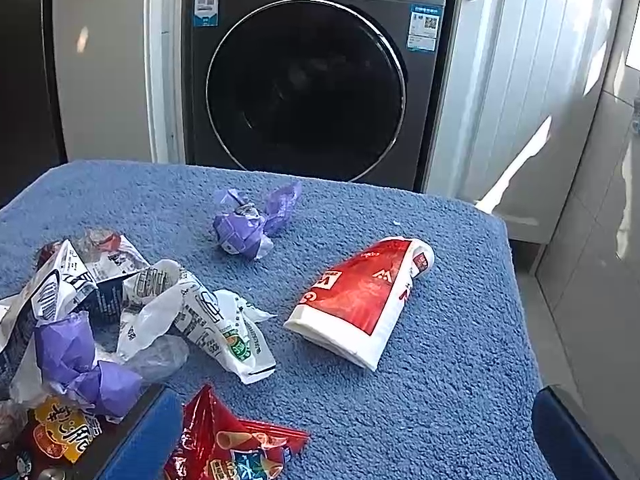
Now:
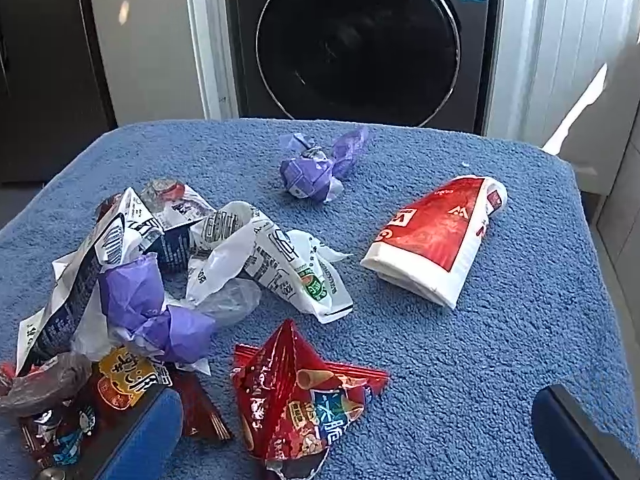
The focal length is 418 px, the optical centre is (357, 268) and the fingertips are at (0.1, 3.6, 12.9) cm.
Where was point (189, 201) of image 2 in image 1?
[125, 253]
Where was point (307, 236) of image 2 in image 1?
[233, 296]
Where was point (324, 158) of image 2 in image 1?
[256, 216]
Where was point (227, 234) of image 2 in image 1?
[158, 292]
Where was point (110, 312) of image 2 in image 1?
[44, 366]
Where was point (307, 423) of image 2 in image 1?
out of view
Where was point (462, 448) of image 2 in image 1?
out of view
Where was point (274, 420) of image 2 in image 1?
[196, 478]
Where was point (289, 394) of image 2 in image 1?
[210, 454]
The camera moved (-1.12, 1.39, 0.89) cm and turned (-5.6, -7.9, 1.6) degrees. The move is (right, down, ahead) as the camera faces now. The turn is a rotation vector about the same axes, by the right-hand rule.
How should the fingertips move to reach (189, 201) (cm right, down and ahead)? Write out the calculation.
In image 1: (125, 253)
Lens distortion: too large to triangulate
Estimated depth: about 29.2 cm
Right of the camera: about -12.5 cm
Down from the camera: about -5.0 cm
From the fingertips = (right, down, depth) - fingertips = (-12.5, -5.0, 29.2) - (0.1, 3.6, 12.9) = (-12.6, -8.6, 16.3) cm
If I closed now, would that point be between the fingertips? no
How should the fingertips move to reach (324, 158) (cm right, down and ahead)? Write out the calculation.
In image 1: (256, 216)
Lens distortion: small
With the camera's turn undone = (256, 216) rotated by (5.6, 7.9, -1.6) degrees = (312, 178)
Shift in y = 178 - 158 = 20 px
Pixels from centre = 178 - 268 = -90 px
Depth = (focal length * move down - pixels from centre * move ahead) / shift = (418 * 1.39 - (-90) * 0.89) / 20 = (581.02 - (-80.1)) / 20 = 661.12 / 20 = 33.1 cm
Right of the camera: about -2.7 cm
Down from the camera: about -8.9 cm
From the fingertips = (right, down, depth) - fingertips = (-2.7, -8.9, 33.1) - (0.1, 3.6, 12.9) = (-2.8, -12.5, 20.2) cm
If I closed now, would that point be between the fingertips? no
